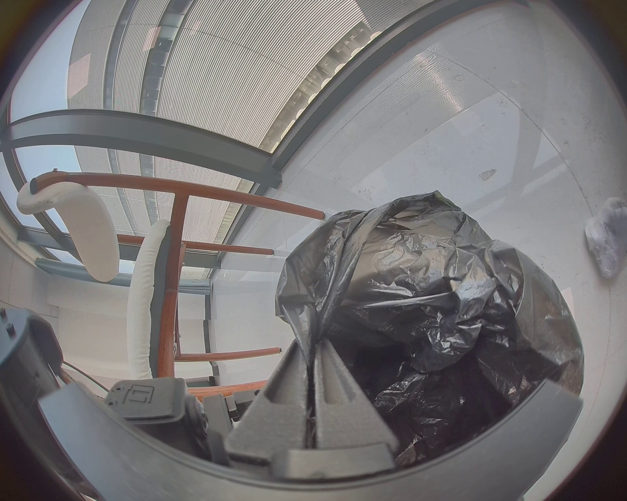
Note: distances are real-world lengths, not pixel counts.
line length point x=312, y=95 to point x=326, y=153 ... 294mm
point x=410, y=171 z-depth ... 309mm
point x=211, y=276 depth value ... 1943mm
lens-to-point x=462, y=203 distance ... 230mm
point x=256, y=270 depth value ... 860mm
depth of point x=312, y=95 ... 525mm
